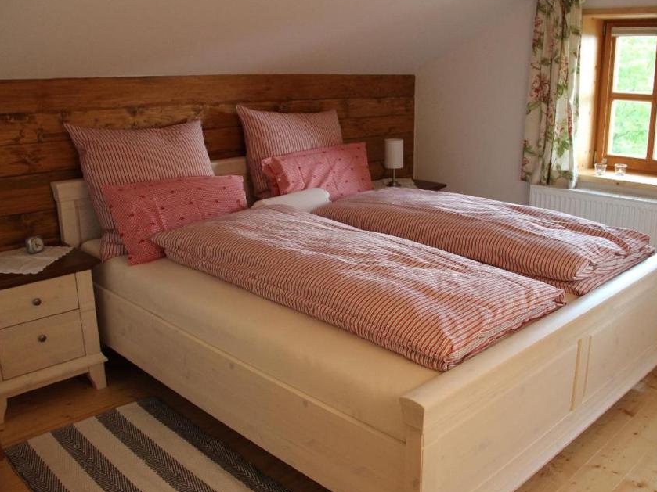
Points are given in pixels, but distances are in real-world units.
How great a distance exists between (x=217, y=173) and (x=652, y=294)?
2.04 metres

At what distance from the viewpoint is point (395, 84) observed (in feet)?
14.0

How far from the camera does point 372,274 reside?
6.84 feet

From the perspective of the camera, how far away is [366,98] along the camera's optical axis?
4.11m

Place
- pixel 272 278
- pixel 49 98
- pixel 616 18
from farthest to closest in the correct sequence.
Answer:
pixel 616 18
pixel 49 98
pixel 272 278

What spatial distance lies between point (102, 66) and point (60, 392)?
1.37m

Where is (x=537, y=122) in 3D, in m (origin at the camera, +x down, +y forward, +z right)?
(-0.70, 3.79, 1.19)

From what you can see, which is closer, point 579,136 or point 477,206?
point 477,206

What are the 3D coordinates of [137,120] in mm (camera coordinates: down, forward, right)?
(-573, 3107, -873)

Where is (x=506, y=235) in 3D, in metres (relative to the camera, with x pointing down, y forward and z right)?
(-0.04, 2.49, 0.66)

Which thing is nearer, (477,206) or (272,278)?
(272,278)

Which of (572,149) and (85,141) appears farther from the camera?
(572,149)

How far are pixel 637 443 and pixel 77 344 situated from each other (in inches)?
84.0

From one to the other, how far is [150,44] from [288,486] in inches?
72.6

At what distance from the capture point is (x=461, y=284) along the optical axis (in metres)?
2.02

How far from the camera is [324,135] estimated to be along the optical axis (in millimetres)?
3623

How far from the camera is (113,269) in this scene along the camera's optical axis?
2687 mm

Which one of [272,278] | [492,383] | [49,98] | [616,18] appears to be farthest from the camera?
[616,18]

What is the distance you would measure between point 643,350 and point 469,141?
197 cm

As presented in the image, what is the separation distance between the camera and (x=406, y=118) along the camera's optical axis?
442 centimetres

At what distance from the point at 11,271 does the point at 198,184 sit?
81 centimetres

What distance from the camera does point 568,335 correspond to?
6.66 ft

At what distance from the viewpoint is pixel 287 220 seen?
2.68 m
